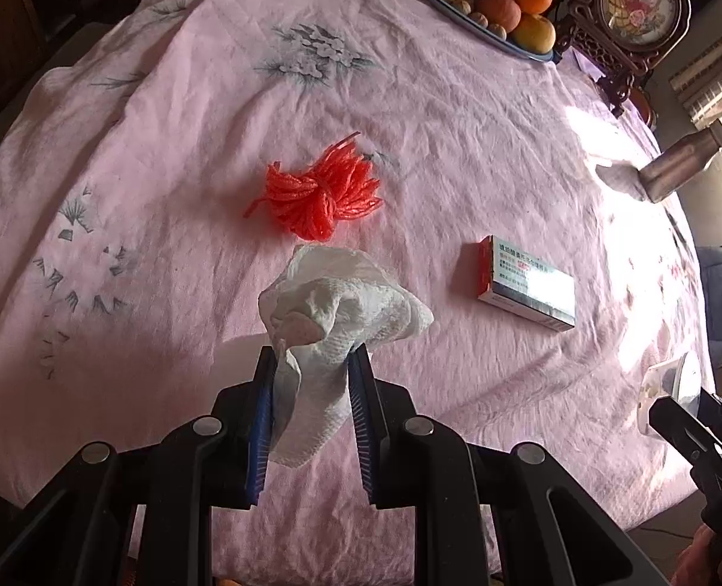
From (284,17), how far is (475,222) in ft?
0.851

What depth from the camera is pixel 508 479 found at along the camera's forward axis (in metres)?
0.069

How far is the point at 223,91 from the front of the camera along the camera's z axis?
0.222m

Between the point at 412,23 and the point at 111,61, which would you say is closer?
the point at 111,61

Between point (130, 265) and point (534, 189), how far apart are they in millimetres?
346

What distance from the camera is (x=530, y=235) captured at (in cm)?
30.0

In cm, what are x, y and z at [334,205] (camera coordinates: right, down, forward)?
(-1.4, -4.8, 19.7)

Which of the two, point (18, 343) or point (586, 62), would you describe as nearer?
point (18, 343)

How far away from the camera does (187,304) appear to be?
170 millimetres

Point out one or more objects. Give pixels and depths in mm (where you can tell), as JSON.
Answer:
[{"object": "crumpled white paper towel", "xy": [338, 312], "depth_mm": 108}, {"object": "red mesh net", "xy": [320, 192]}, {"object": "medicine box", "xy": [527, 291], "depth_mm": 251}, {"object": "pink tablecloth", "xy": [206, 121], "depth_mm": 210}]

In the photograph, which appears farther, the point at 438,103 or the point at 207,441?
the point at 438,103

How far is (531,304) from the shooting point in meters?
0.250

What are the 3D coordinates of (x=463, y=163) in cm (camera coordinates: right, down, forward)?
(9.1, -10.9, 29.4)

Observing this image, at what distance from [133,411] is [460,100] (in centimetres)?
37.0

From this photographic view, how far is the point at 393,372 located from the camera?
211 mm

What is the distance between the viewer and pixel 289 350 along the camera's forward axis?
0.327ft

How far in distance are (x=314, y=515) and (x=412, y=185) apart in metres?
0.224

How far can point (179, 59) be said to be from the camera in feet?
0.632
